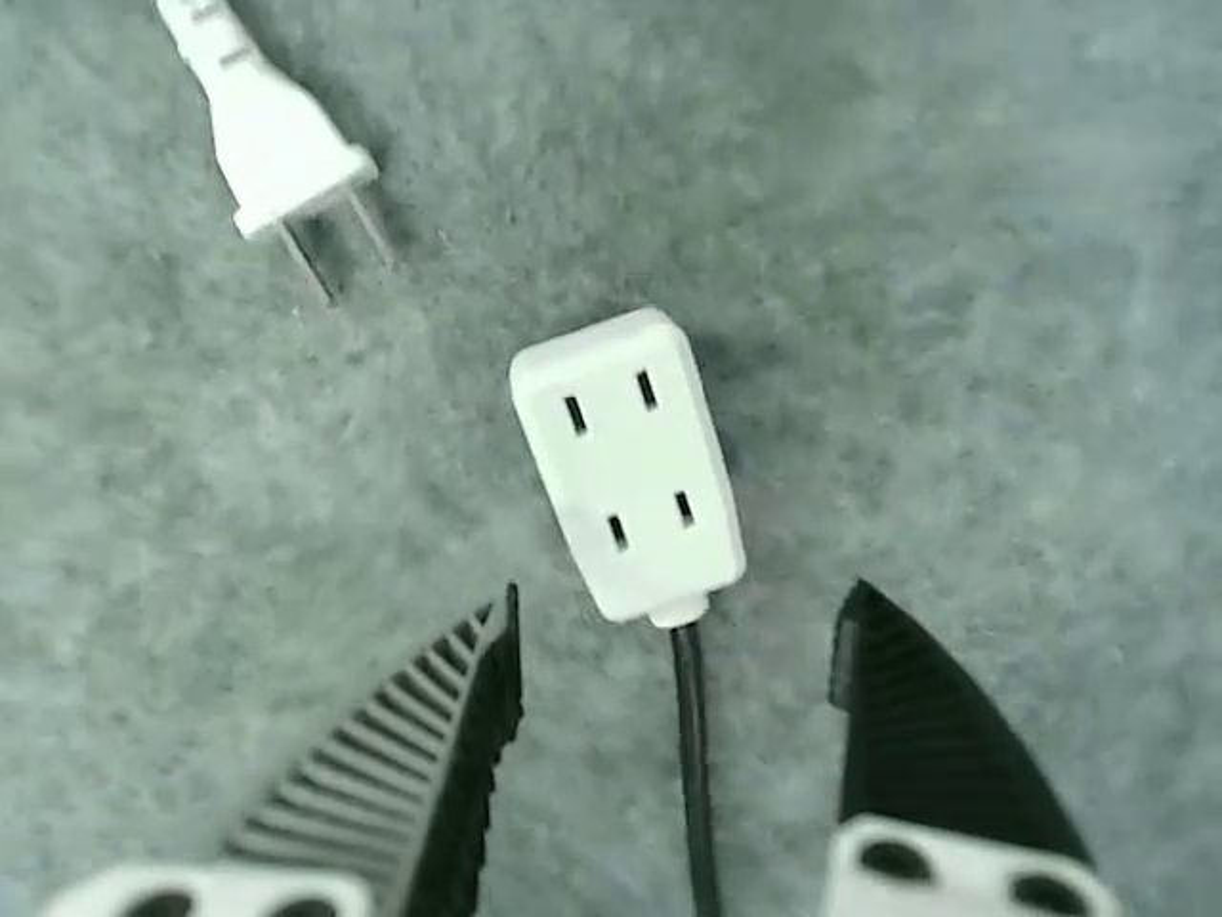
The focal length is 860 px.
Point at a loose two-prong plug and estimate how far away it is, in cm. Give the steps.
Pixel: (283, 165)
Opposite edges: (224, 177), (311, 96)
Apparent span = sqrt((311 - 224)**2 + (177 - 96)**2) = 119 px
Physical span ~ 1.9 cm
Distance from the camera = focal length * physical span / apparent span = 860 * 1.9 / 119 = 13.7 cm
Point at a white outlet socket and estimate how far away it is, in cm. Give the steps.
Pixel: (625, 470)
Opposite edges: (586, 329), (682, 601)
Apparent span = sqrt((682 - 586)**2 + (601 - 329)**2) = 288 px
Physical span ~ 5.0 cm
Distance from the camera = focal length * physical span / apparent span = 860 * 5.0 / 288 = 14.9 cm
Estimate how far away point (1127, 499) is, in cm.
17.6
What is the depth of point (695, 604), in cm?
15.9
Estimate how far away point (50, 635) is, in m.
0.160
